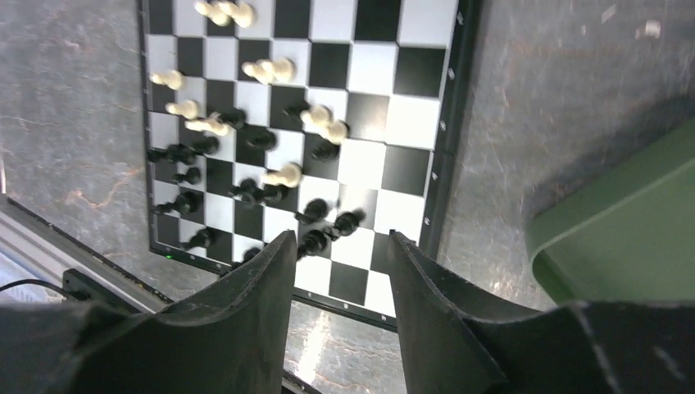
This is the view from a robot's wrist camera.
Prompt: Sweeping your eyes across from the left edge, would the white pawn @ (187, 108) be seen after or before the midpoint?
Response: before

Prompt: Suppose a robot drags the white pawn @ (187, 108) a little to the right. Relative to the image, is that toward the centre or away from the centre?
Response: toward the centre

